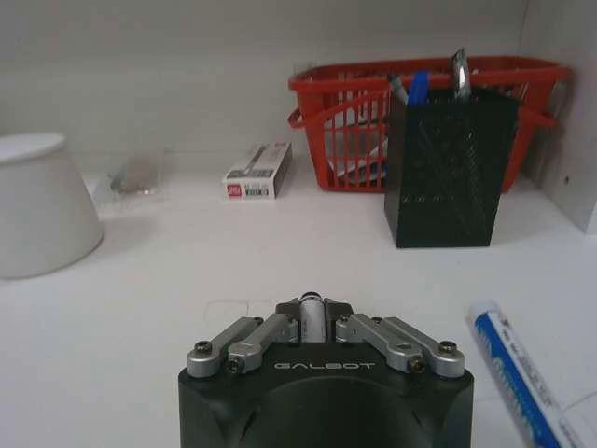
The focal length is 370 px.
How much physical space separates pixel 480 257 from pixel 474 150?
8.0 centimetres

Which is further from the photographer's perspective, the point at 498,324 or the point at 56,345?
the point at 56,345

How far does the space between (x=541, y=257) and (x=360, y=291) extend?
0.14m

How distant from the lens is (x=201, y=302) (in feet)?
0.81

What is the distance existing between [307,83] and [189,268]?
192 mm

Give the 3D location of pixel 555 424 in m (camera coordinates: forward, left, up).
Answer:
(0.142, -0.102, -0.077)

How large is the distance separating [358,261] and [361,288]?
3.3 cm

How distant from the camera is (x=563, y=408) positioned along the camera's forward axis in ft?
0.53

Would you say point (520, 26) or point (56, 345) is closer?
point (56, 345)

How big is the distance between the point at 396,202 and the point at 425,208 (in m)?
0.02

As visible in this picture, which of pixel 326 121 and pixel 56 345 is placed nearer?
pixel 56 345

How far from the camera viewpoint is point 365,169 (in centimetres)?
37.5

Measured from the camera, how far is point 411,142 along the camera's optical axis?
24.8cm

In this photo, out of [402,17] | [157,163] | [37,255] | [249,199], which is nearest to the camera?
[37,255]

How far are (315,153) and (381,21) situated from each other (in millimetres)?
213

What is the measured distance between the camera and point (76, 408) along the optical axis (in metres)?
0.18

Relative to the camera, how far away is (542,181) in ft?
1.19

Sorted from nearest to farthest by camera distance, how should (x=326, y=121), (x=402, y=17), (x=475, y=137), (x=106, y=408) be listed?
(x=106, y=408) → (x=475, y=137) → (x=326, y=121) → (x=402, y=17)

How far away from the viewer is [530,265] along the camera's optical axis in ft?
0.84

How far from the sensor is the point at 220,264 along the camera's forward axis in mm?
287

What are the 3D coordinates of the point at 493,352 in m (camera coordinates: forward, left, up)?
(0.178, -0.098, -0.062)

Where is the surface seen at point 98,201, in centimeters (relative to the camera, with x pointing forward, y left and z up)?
(40.7, 21.9, 2.9)

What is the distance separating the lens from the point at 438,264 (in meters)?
0.27
